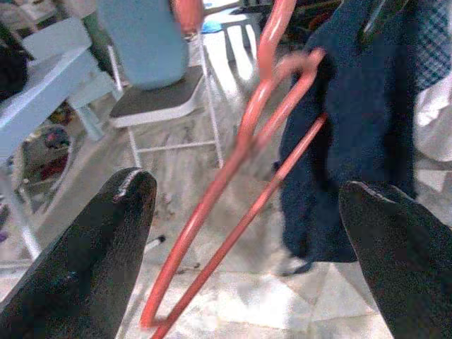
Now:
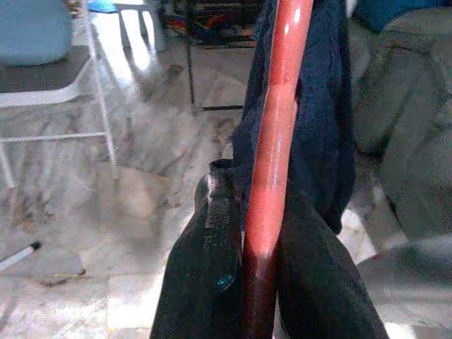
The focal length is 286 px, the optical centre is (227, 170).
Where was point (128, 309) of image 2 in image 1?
[235, 304]
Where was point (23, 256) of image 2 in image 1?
[153, 246]
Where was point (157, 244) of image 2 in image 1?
[261, 247]
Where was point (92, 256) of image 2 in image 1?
[205, 251]
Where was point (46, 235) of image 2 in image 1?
[169, 230]
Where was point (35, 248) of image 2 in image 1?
[161, 241]
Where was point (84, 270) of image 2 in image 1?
[198, 263]
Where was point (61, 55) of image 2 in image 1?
[180, 76]
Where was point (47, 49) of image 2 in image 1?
[170, 73]
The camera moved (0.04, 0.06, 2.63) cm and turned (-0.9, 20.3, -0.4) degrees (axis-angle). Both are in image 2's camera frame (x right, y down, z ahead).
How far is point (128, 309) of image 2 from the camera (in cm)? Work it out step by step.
Match in image 1: (235, 304)
Lens distortion: small
Without the rotation = (235, 304) rotated by (0.9, -20.3, 0.4) degrees = (130, 305)
Disparity in y = 305 − 309 = -4 px, too small to triangulate
Depth by eye ≈ 82.8 cm
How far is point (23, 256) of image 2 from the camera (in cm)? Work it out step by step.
Match in image 1: (153, 246)
Lens distortion: small
Without the rotation = (153, 246) rotated by (0.9, -20.3, 0.4) degrees = (28, 253)
Disparity in x = 28 − 23 = 5 px, too small to triangulate
Depth by eye ≈ 90.8 cm
